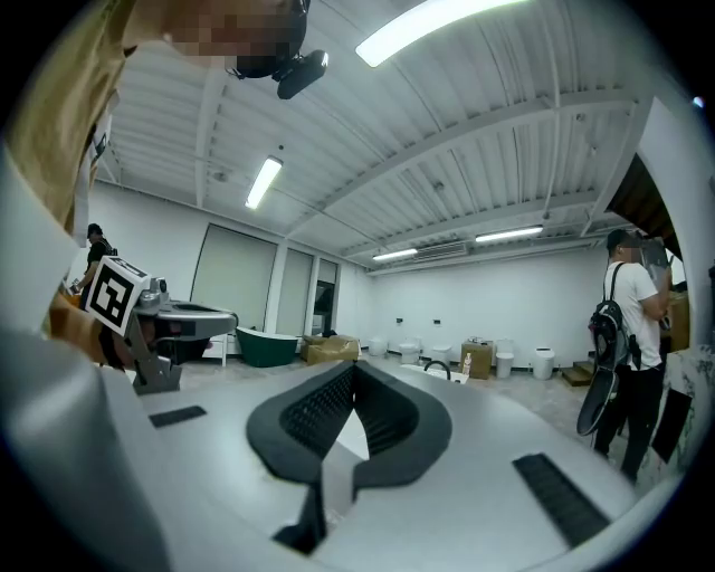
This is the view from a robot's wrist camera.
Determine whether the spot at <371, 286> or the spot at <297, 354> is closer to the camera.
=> the spot at <297, 354>
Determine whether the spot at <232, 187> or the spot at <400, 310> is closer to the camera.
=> the spot at <232, 187>
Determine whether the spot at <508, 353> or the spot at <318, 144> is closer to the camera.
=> the spot at <318, 144>
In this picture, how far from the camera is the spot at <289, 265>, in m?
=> 3.87m
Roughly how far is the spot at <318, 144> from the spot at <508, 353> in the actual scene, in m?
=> 4.60m
